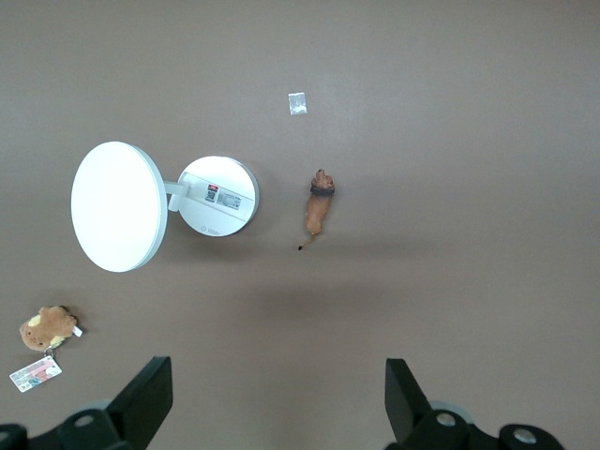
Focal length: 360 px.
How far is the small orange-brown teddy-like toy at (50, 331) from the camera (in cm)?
55.9
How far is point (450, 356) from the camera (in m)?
0.587
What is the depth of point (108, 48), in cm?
52.4
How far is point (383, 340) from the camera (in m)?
0.587
